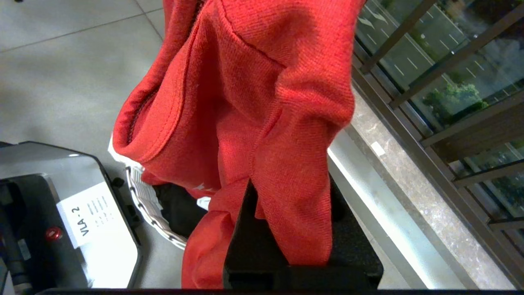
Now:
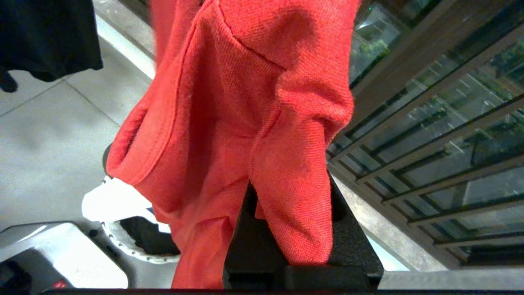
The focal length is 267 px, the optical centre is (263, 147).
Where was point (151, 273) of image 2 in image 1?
[171, 256]
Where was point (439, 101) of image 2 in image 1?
out of view
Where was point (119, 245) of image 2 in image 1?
[139, 205]
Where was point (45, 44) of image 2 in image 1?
out of view
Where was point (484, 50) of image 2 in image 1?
out of view
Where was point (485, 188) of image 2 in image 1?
out of view
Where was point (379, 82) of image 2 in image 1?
out of view
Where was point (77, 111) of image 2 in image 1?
[147, 48]
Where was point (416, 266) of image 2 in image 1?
out of view
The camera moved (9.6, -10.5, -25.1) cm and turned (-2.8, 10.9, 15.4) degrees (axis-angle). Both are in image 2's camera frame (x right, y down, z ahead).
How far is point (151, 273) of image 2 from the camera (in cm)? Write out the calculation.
Match in image 1: (171, 256)
Lens distortion: small
Without the rotation = (171, 256) rotated by (2.8, -10.9, -15.4) degrees = (147, 277)
Disparity in x = 147 - 151 = -4 px, too small to triangulate
Estimated depth ≈ 96.2 cm
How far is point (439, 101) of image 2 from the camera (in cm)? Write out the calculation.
Match in image 1: out of view, so can't triangulate
Estimated depth ≈ 65.2 cm
